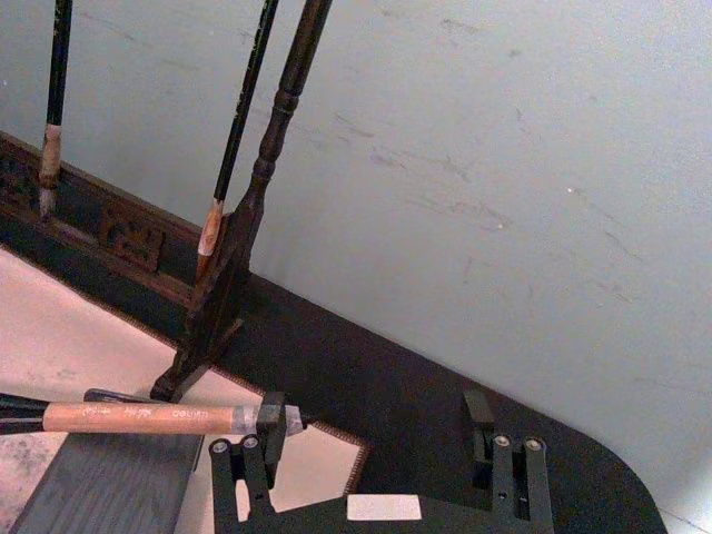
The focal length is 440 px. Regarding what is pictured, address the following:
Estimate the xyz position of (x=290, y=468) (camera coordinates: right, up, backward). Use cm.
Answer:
(-4.0, -12.9, -27.8)

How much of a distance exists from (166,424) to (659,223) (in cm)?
38.9

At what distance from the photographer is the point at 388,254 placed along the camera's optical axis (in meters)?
0.430

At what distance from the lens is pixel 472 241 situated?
40.5cm

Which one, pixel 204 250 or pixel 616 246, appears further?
pixel 616 246

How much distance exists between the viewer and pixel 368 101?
38.7 centimetres

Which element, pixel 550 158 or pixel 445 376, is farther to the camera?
pixel 445 376

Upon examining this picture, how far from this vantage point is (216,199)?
0.260 m

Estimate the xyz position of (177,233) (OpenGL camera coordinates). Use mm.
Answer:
(-115, 23, -286)

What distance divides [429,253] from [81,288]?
301mm

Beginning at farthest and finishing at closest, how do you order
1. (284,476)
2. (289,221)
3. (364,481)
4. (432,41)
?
(289,221) → (432,41) → (364,481) → (284,476)

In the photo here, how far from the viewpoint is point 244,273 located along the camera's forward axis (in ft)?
0.979

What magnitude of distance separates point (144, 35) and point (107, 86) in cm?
7.1

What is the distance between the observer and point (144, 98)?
0.444 meters

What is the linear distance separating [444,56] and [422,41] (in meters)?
0.022

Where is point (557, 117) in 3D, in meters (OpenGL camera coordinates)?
(0.165, 0.121, -0.351)

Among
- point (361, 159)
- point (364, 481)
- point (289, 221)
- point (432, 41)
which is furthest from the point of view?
point (289, 221)

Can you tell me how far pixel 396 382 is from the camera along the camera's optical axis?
398 millimetres

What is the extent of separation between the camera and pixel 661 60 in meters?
0.321

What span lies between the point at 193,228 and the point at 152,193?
0.772 feet

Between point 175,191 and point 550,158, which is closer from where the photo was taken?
point 550,158

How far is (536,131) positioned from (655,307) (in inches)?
7.40

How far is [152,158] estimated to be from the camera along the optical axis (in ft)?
1.528
